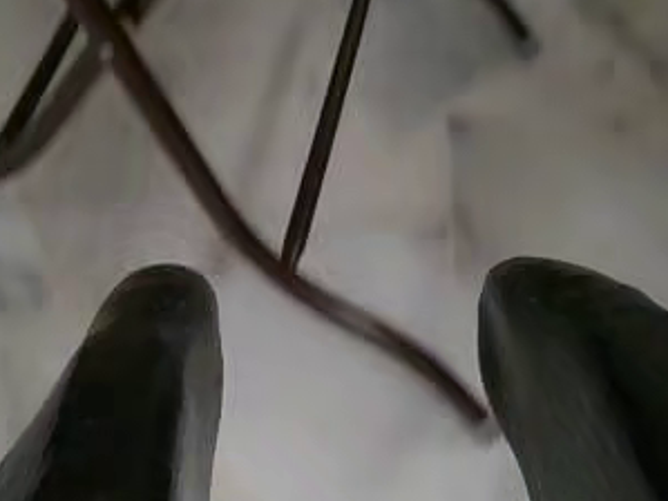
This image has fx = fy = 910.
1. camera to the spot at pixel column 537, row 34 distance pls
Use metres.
The camera is 1.064 m from the spot at pixel column 537, row 34.
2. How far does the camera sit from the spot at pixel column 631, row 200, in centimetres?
Approximately 94.2 cm.
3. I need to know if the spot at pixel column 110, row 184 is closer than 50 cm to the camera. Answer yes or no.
No.
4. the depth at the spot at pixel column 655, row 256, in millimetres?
The camera is 910 mm from the spot at pixel column 655, row 256.
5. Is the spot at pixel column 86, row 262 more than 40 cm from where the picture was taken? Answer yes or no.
Yes.
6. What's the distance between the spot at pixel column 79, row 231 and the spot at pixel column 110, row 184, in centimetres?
Roughly 6.1 cm in a straight line.
